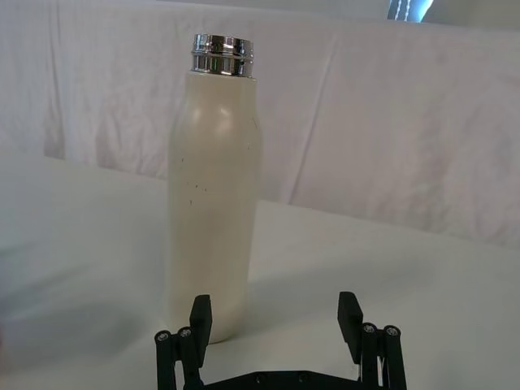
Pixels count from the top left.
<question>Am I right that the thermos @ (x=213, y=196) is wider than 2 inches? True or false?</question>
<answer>True.</answer>
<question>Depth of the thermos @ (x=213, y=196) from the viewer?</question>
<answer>Roughly 8.2 inches.</answer>
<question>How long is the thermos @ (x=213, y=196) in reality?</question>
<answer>Around 8.6 inches, longest side.</answer>
